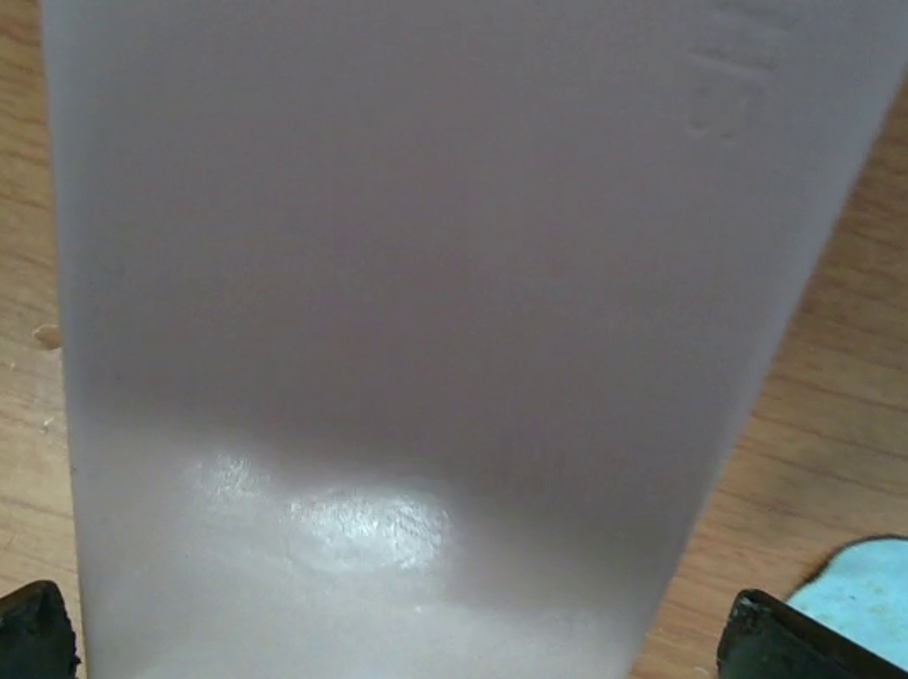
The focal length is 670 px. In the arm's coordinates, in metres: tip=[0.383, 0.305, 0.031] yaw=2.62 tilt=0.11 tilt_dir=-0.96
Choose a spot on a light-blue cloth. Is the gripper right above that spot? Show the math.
Light-blue cloth: at (873, 591)
Spot straight below the gripper: (396, 609)
Gap right in the picture ≈ 0.077 m
Gap up in the picture ≈ -0.008 m (measured in the arm's xy plane; from this camera angle, the point appears above the landing spot)
Picture right, in the arm's axes = (cos(yaw), sin(yaw)) = (cos(2.62), sin(2.62)) = (-0.867, 0.498)
Picture up, in the arm's axes = (-sin(yaw), cos(yaw)) = (-0.498, -0.867)
Move = gap right × picture right + gap up × picture up = 0.077 × (-0.867, 0.498) + (-0.008) × (-0.498, -0.867) = (-0.063, 0.045) m
Goal = tip + move = (0.383, 0.305) + (-0.063, 0.045) = (0.320, 0.350) m
Length of the move = √((-0.063)² + 0.045²) = 0.077 m
Lined up (within 0.02 m)? 0.077 ≥ 0.02, so no
